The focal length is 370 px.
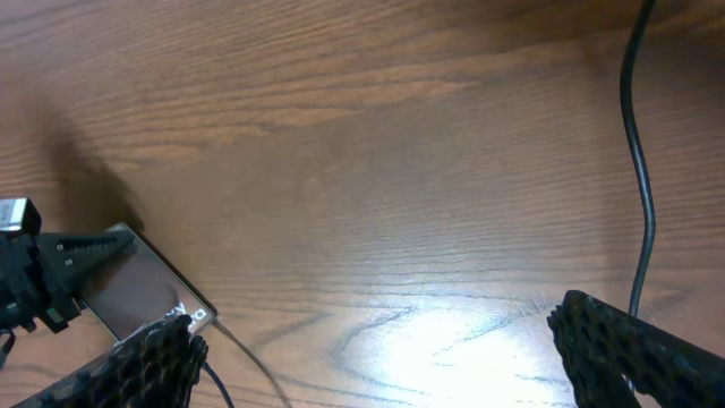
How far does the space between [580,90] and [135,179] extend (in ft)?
1.485

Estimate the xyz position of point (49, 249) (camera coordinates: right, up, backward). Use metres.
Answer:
(-0.264, -0.040, -0.309)

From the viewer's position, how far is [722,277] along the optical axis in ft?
0.824

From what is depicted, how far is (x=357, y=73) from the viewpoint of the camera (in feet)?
1.085

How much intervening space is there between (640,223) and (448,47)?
0.199 metres

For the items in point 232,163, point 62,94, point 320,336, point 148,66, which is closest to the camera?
point 320,336

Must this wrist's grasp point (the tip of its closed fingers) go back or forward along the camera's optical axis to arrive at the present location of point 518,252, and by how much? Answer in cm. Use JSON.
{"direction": "forward", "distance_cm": 19.8}

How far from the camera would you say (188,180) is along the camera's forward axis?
39.6cm

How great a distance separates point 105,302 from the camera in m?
0.375

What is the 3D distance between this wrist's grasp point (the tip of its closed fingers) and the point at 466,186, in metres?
0.232

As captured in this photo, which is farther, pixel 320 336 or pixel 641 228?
pixel 320 336

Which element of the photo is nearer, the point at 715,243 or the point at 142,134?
the point at 715,243

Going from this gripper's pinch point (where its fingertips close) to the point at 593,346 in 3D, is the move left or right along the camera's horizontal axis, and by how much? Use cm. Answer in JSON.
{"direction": "right", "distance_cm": 4.9}

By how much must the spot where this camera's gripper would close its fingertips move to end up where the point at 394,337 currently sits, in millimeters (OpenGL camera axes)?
(32, -86, -234)

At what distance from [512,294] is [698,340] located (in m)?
0.124

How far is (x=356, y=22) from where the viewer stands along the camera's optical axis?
33.0cm

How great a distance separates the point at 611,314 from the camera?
7.6 cm

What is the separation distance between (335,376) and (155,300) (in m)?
0.210

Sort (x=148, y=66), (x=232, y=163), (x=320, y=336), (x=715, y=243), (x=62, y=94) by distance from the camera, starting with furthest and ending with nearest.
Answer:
(x=62, y=94) > (x=148, y=66) > (x=232, y=163) > (x=320, y=336) > (x=715, y=243)

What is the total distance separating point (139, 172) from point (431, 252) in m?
0.337

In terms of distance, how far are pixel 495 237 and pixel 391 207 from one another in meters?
0.090

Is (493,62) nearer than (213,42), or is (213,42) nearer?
(493,62)

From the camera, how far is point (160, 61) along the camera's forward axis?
0.403 meters

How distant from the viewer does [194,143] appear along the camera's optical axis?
15.41 inches

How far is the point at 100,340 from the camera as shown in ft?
1.468

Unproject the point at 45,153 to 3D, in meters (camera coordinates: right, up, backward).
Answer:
(-0.403, 0.063, -0.468)

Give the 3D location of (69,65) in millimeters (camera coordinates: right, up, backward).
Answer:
(-357, 169, -448)
